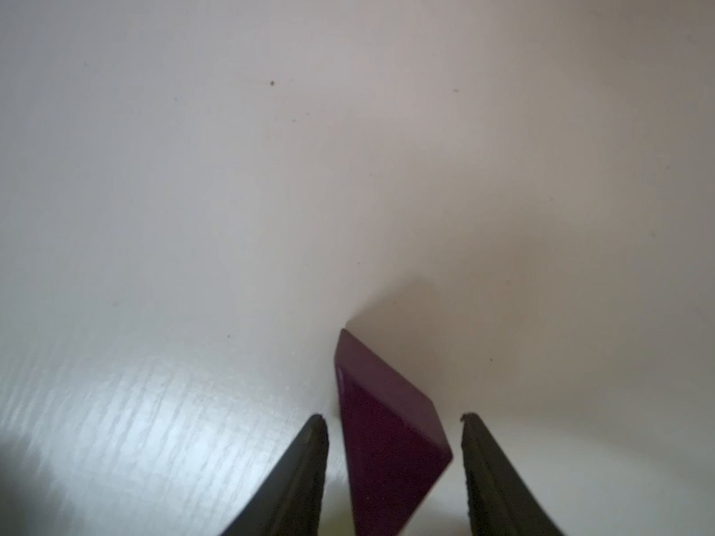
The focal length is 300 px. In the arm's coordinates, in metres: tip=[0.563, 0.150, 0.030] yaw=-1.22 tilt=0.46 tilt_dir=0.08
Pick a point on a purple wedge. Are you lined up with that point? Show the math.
Purple wedge: at (386, 440)
Spot straight below the gripper: (391, 434)
Gap right in the picture ≈ -0.004 m
Gap up in the picture ≈ 0.010 m
Picture right, in the arm's axes = (cos(yaw), sin(yaw)) = (cos(-1.22), sin(-1.22)) = (0.344, -0.939)
Picture up, in the arm's axes = (-sin(yaw), cos(yaw)) = (0.939, 0.344)
Move = gap right × picture right + gap up × picture up = -0.004 × (0.344, -0.939) + 0.010 × (0.939, 0.344) = (0.008, 0.007) m
New position = tip + move = (0.563, 0.150) + (0.008, 0.007) = (0.571, 0.157) m
Distance to move = √(0.008² + 0.007²) = 0.011 m
Lined up (within 0.02 m)? 0.011 < 0.02, so yes
